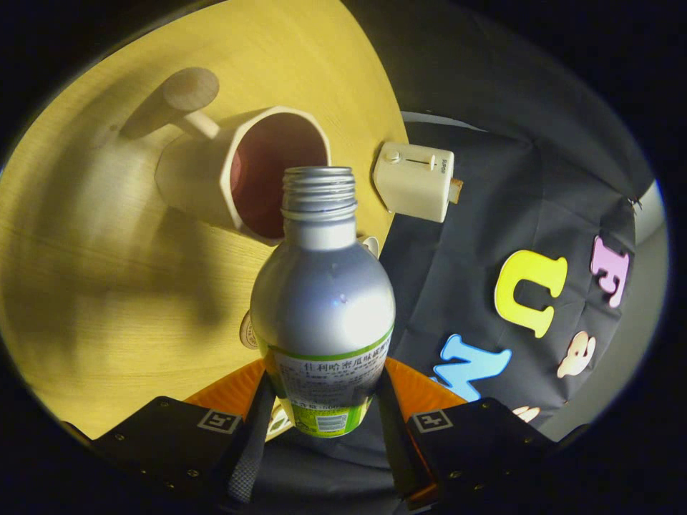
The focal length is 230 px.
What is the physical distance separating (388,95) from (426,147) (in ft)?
0.772

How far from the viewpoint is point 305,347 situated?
7.6cm

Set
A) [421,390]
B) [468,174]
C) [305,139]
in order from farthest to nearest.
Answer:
1. [468,174]
2. [305,139]
3. [421,390]

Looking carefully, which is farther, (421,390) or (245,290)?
(245,290)

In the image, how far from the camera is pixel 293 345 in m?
0.076

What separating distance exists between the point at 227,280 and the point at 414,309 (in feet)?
2.076

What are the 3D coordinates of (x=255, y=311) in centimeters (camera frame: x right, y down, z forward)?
(-3.4, 2.4, 8.4)

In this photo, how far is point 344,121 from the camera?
33.4cm

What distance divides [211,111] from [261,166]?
0.091 metres

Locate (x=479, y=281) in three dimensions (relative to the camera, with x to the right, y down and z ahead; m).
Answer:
(0.449, 0.084, 0.673)

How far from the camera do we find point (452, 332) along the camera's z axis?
0.667 m

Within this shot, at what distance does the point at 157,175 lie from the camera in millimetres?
120

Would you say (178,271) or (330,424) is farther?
(178,271)

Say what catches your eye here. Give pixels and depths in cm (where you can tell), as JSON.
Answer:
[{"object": "black booth cloth", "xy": [481, 214], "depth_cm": 70.6}, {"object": "silver metal bottle", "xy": [323, 300], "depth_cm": 7.5}, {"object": "yellow wooden table", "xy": [101, 272]}, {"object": "cup", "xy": [245, 179], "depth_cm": 16.4}, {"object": "pale round disc", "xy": [247, 332], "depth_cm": 25.2}]

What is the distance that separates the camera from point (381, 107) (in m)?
0.437

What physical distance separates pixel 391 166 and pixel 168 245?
1.328ft

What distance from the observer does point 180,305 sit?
0.561ft

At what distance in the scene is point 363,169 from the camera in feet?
1.436
